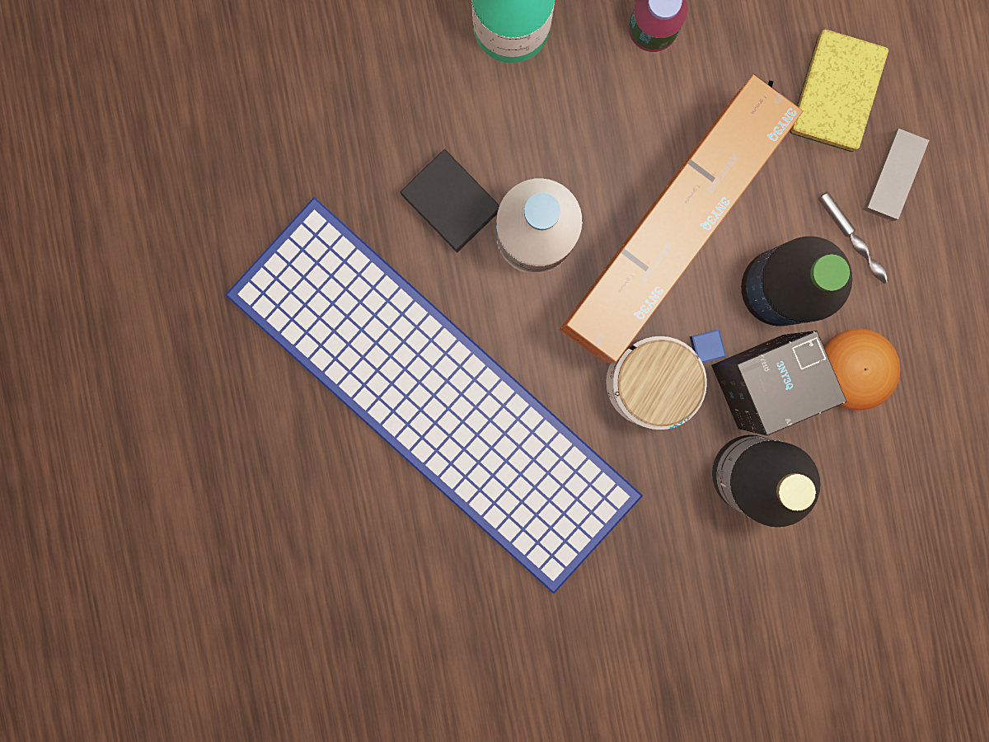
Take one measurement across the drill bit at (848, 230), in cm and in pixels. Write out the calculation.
Actual size ≈ 10.6 cm
Edges: (822, 194), (886, 282)
Size in pixels = √((886 − 822)² + (282 − 194)²) = 109 px
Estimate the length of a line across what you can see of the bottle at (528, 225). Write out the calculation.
Actual size ≈ 7.5 cm
Edges: (496, 225), (581, 225)
Size in pixels = 581 − 496 = 85 px
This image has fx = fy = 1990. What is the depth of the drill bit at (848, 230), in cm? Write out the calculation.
Depth = focal length × actual size / size in pixels = 1990 × 10.6 / 109 = 193.5 cm
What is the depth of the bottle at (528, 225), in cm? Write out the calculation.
Depth = focal length × actual size / size in pixels = 1990 × 7.5 / 85 = 175.6 cm
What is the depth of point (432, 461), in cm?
193.5
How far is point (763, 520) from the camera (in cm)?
175.8
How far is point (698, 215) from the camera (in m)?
1.756
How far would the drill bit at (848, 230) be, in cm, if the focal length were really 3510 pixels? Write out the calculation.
Depth = focal length × actual size / size in pixels = 3510 × 10.6 / 109 = 341.3 cm
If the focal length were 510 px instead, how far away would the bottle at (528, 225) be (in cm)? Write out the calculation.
Depth = focal length × actual size / size in pixels = 510 × 7.5 / 85 = 45.0 cm
